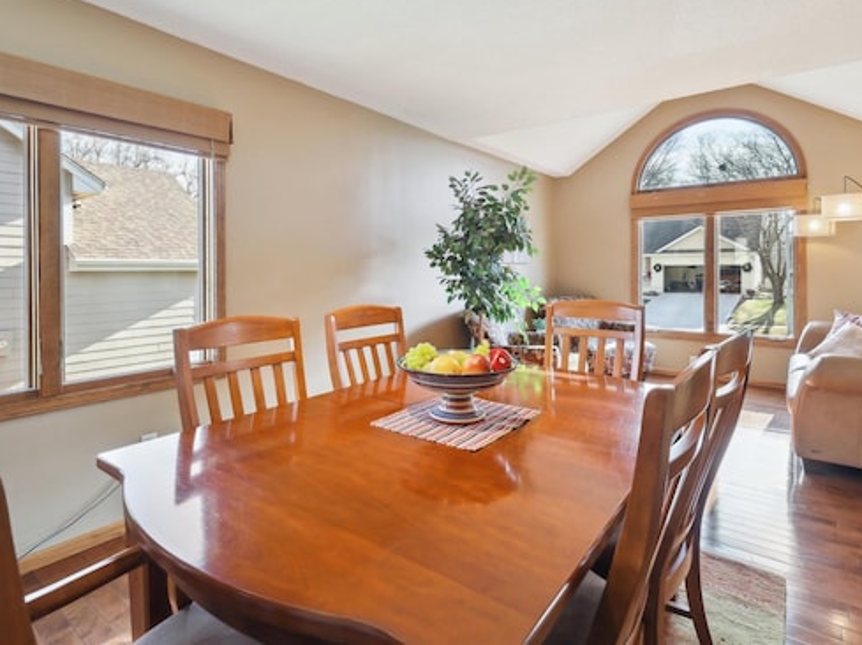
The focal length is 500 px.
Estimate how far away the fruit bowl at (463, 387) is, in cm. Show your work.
Edge pixels: (400, 363), (511, 372)
Actual size ≈ 31.2 cm
Size in the image = √((511 - 400)² + (372 - 363)²) = 111 px
Distance = focal length · actual size / size in the image = 500 · 31.2 / 111 = 140.5 cm
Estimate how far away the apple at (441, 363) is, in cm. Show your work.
Edge pixels: (425, 367), (462, 367)
Actual size ≈ 10.4 cm
Size in the image = 462 - 425 = 37 px
Distance = focal length · actual size / size in the image = 500 · 10.4 / 37 = 140.5 cm
